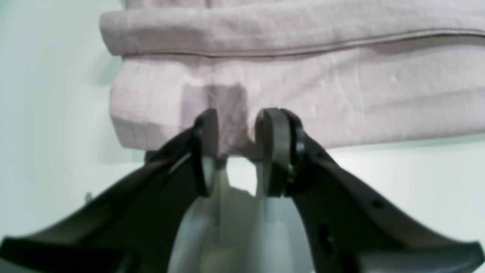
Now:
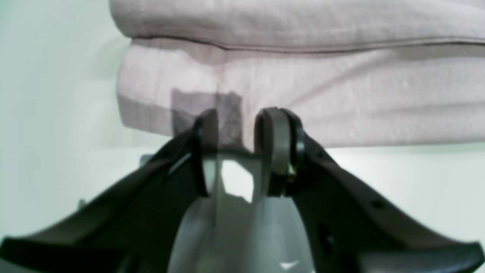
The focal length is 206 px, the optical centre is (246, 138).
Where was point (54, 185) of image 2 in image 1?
out of view
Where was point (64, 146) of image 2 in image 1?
out of view
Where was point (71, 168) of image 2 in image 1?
out of view
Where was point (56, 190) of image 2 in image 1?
out of view
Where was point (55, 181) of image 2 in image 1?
out of view
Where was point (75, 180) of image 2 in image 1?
out of view
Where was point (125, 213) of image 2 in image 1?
on the gripper
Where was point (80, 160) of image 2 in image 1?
out of view
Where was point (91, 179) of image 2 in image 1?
out of view
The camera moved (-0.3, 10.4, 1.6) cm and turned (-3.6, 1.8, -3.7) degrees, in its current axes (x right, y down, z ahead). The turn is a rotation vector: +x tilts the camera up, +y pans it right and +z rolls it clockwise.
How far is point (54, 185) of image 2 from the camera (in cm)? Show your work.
Match in image 1: out of view, so can't triangulate
Depth: about 13.9 cm
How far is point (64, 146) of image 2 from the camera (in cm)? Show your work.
Match in image 1: out of view, so can't triangulate
Depth: about 13.9 cm
